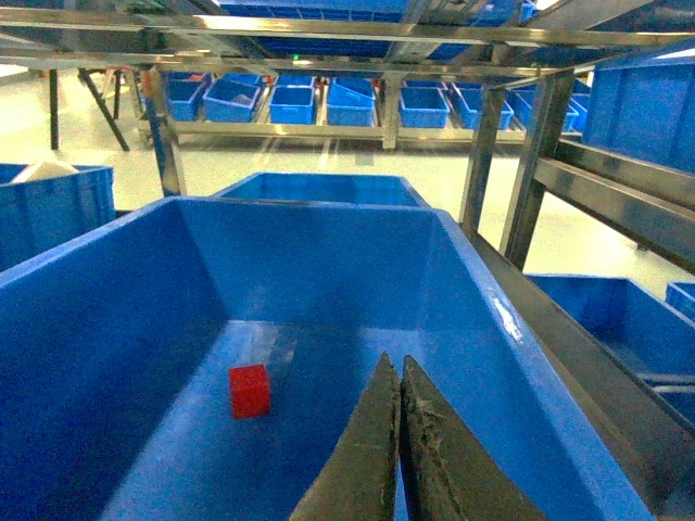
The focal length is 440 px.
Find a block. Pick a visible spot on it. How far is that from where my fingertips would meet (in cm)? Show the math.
Where the fingertips would meet: at (395, 371), depth ≈ 10.1 cm
Block: at (249, 390), depth ≈ 41.1 cm
Forward = object depth − fingertip depth = 41.1 − 10.1 = 31.0 cm
Right of the fingertips ≈ -11.0 cm
Down from the fingertips ≈ 8.8 cm
Straight-line distance = √(forward² + right² + down²) = √(31.0² + (-11.0)² + 8.8²) = 34.1 cm
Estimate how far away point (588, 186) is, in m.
0.676
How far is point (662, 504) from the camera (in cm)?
35.9
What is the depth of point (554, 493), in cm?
18.0
